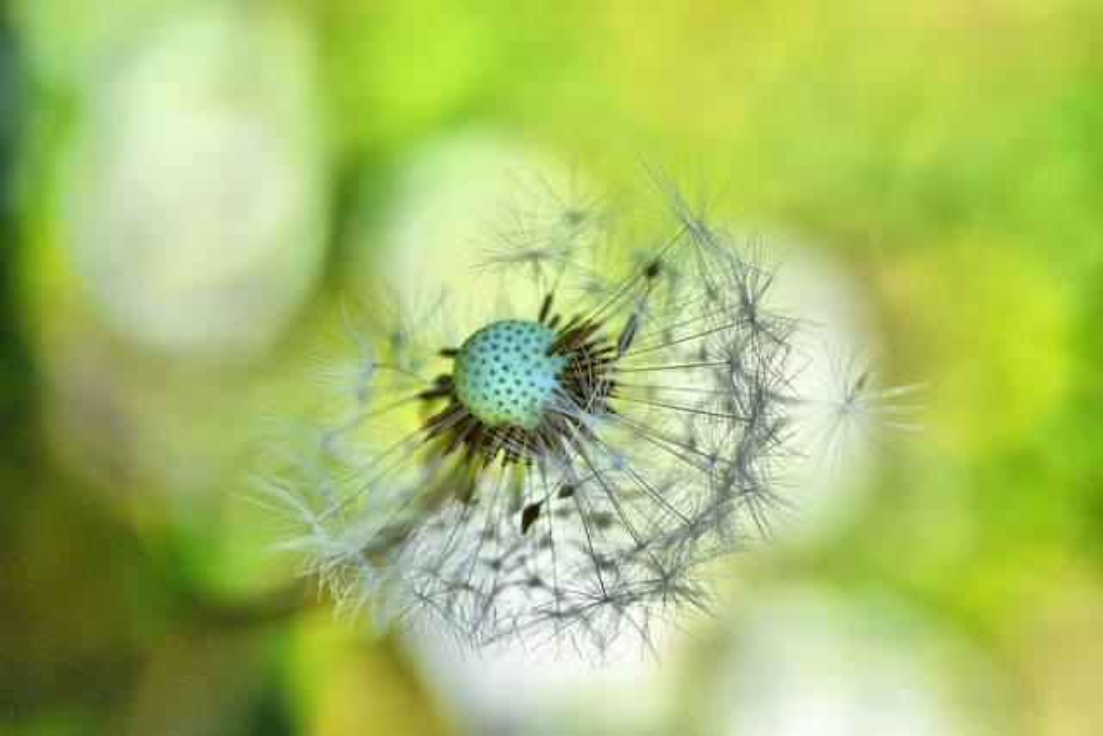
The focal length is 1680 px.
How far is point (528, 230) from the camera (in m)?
0.133
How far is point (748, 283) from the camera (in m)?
0.119
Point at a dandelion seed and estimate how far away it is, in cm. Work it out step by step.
Position in the image: (560, 438)
Edge pixels: (312, 573), (783, 314)
Size in pixels = √((783 − 312)² + (573 − 314)²) = 538 px
Actual size ≈ 3.9 cm
Distance from the camera = focal length × actual size ÷ size in pixels = 1680 × 3.9 ÷ 538 = 12.2 cm
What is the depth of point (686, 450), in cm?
12.2
